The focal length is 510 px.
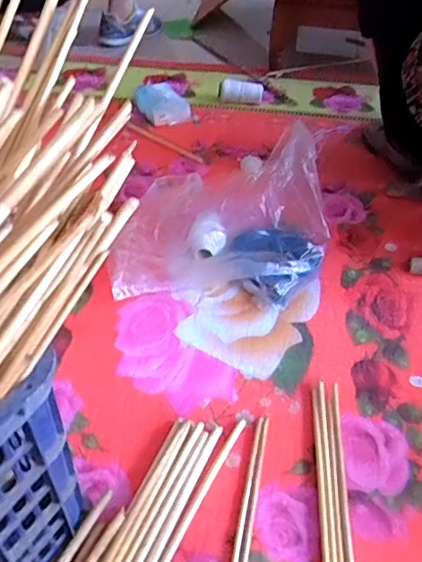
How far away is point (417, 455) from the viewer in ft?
2.063

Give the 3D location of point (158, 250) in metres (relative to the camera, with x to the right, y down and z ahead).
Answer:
(-0.089, -0.052, 0.857)

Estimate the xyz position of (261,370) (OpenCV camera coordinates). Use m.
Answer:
(0.070, 0.126, 0.715)

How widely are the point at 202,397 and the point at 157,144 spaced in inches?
25.56

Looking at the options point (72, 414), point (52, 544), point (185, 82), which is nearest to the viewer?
point (52, 544)

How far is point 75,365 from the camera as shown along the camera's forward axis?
28.09 inches

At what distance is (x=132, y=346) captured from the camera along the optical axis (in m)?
0.737

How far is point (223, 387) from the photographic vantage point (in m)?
0.695

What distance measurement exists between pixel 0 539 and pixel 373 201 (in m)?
0.853

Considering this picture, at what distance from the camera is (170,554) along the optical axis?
54.4 centimetres

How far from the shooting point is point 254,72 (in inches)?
54.67

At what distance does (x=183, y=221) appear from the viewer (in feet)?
2.887

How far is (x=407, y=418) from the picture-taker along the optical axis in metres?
0.664

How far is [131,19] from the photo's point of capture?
156.6 cm

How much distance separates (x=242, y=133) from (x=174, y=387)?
75.3 cm

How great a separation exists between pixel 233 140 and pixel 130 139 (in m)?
0.245

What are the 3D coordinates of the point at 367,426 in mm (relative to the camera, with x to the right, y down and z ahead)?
(202, 187, 656)

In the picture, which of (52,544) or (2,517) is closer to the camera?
(2,517)

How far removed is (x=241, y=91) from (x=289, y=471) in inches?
38.34

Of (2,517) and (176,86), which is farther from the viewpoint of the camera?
(176,86)

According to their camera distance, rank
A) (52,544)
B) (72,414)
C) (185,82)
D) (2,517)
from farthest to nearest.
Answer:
(185,82) → (72,414) → (52,544) → (2,517)

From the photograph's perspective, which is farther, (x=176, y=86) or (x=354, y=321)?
(x=176, y=86)

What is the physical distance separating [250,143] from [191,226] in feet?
1.423
